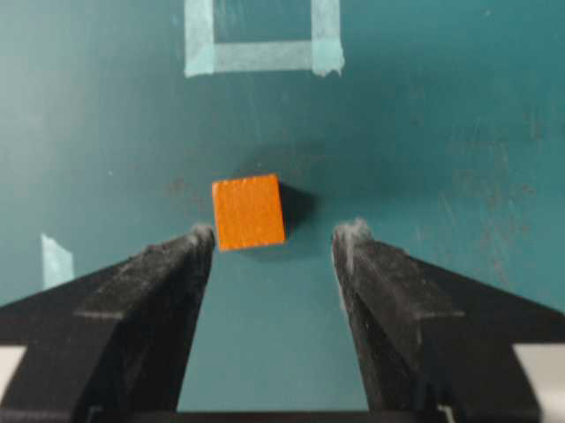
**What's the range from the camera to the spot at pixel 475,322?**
About 3.5 inches.

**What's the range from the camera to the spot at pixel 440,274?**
About 4.3 inches.

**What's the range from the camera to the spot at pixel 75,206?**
About 9.2 inches.

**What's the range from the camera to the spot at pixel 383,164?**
About 9.3 inches.

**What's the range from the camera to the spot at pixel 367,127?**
About 9.3 inches.

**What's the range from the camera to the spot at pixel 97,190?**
About 9.2 inches.

